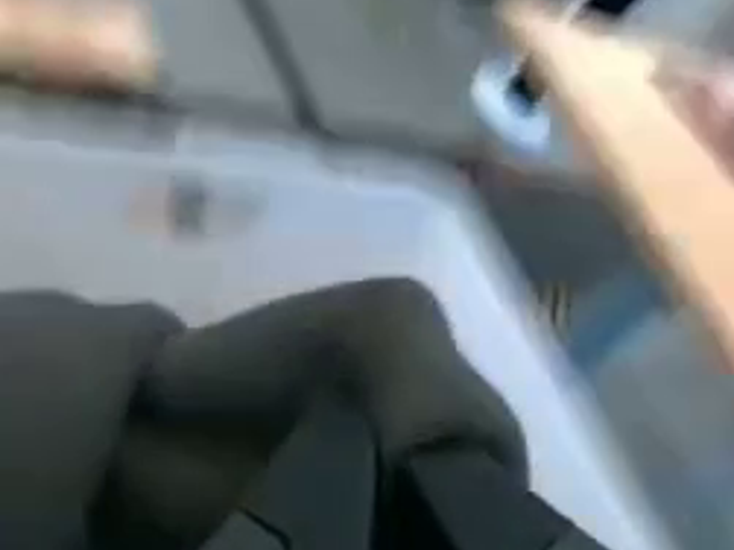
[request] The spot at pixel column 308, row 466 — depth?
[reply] about 8.1 cm
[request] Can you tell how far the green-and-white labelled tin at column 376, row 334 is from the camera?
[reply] not found
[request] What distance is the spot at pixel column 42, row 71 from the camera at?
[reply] about 72.6 cm
